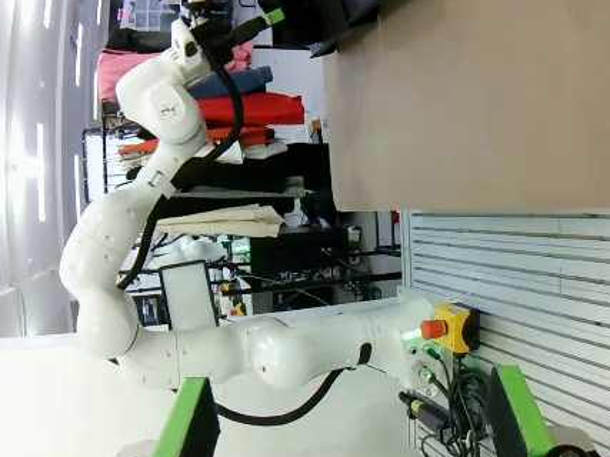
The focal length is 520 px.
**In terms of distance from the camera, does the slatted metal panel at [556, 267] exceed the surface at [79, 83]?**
nope

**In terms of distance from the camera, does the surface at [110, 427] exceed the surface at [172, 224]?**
nope

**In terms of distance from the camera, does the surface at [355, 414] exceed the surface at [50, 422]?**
yep

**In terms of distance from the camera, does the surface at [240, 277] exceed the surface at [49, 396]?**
yep

